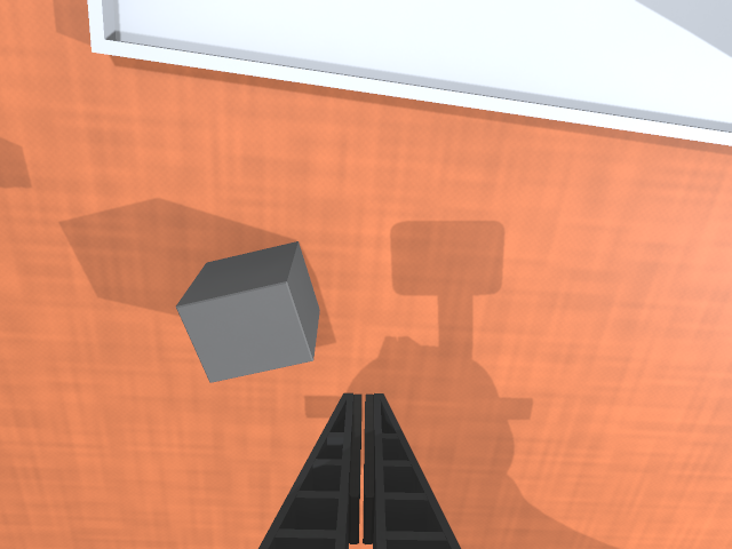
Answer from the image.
What is the distance between the camera and the spot at pixel (x=407, y=251)?
20.6 cm.
Can you see whether the spot at pixel (x=351, y=40) or the spot at pixel (x=670, y=392) is farther from the camera?
The spot at pixel (x=670, y=392).
What's the camera's distance to the block near (x=252, y=312)?
17.1 cm.
What's the z-distance of the spot at pixel (x=432, y=148) from the camera?
18.9 cm.
Which is the far one, the spot at pixel (x=337, y=326) or the spot at pixel (x=26, y=493)?
The spot at pixel (x=26, y=493).
distance camera the spot at pixel (x=255, y=500)
26.3 cm.
